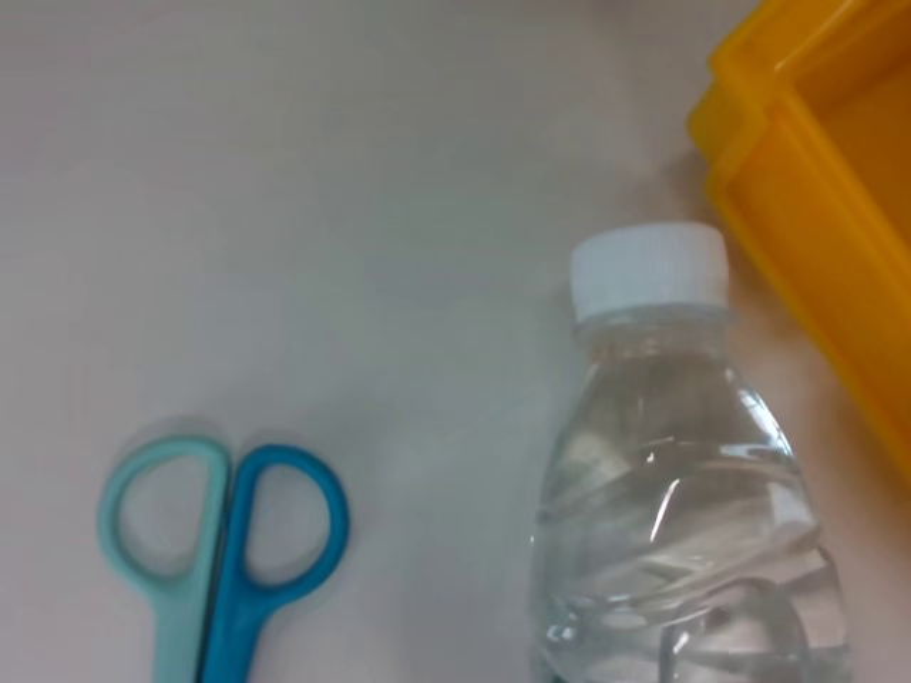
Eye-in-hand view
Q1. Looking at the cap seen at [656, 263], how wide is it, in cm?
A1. 1.7 cm

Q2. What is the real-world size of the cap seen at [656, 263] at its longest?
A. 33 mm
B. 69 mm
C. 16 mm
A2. A

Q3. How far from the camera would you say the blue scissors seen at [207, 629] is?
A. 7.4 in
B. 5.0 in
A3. A

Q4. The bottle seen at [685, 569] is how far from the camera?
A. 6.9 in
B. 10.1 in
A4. A

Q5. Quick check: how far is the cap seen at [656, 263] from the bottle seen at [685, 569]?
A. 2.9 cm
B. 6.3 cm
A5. B

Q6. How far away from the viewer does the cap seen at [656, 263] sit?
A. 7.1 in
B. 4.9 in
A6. A

